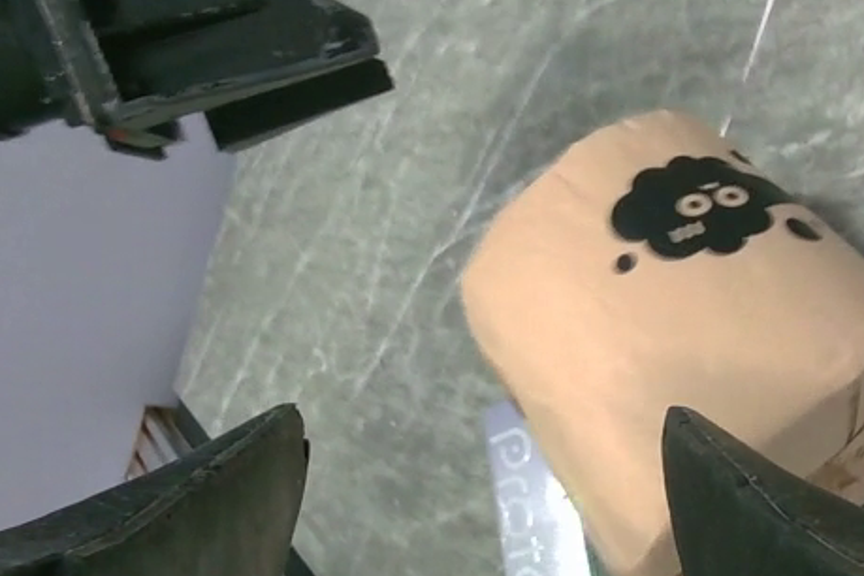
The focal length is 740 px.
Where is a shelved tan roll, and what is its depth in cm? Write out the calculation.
Location: (650, 279)
Opposite edges: (534, 430), (850, 248)
Apparent size = √((850 - 534)² + (430 - 248)²) = 365 px
True size ≈ 9.6 cm
Distance = focal length × true size / apparent size = 740 × 9.6 / 365 = 19.5 cm
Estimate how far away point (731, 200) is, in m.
0.194
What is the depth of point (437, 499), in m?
0.390
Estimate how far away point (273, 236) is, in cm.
58.9
